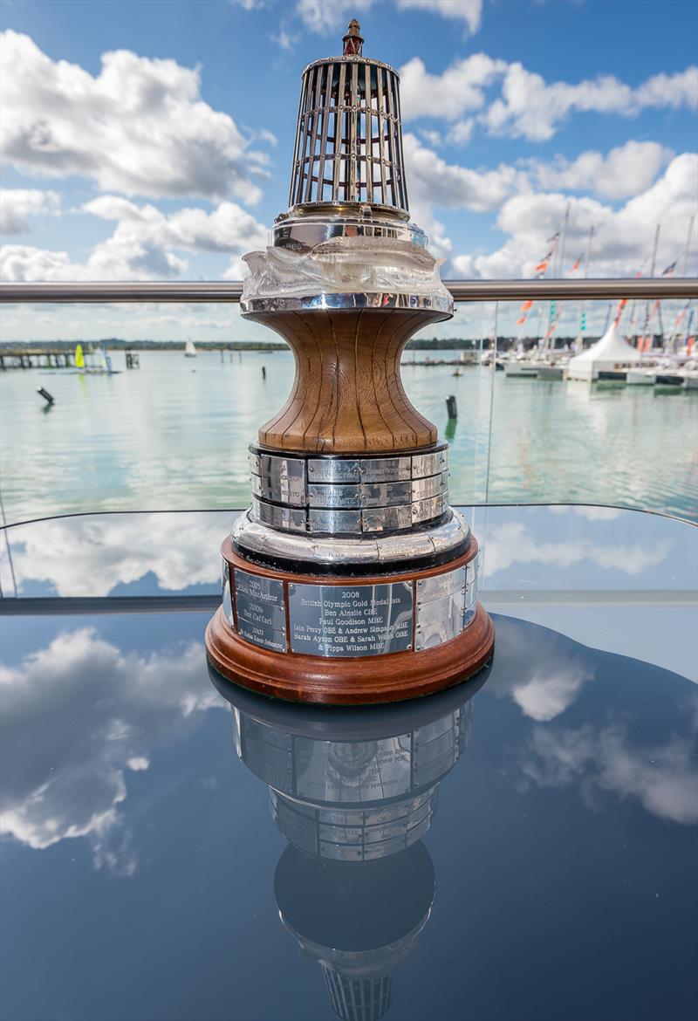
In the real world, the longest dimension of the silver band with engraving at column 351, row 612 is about 21.4 centimetres.
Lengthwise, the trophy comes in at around 59.3 centimetres.
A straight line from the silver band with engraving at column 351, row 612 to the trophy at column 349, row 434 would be 15.5 centimetres long.
